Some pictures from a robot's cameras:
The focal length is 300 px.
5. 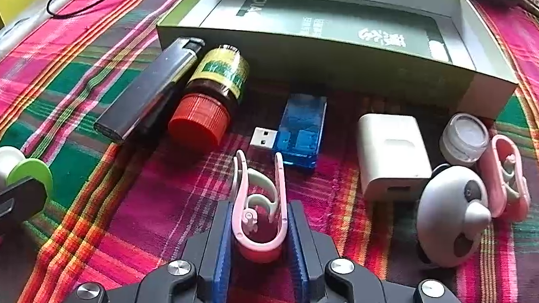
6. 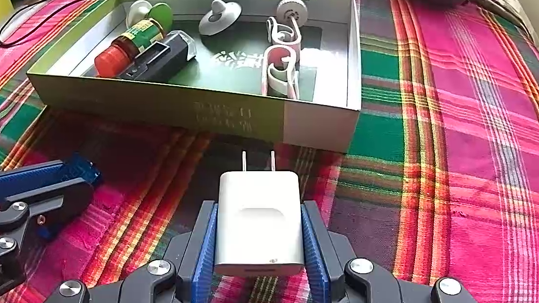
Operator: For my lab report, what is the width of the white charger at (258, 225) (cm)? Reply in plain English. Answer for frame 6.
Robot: Roughly 3.1 cm.
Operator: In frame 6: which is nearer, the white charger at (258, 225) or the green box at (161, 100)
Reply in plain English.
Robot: Should be the white charger.
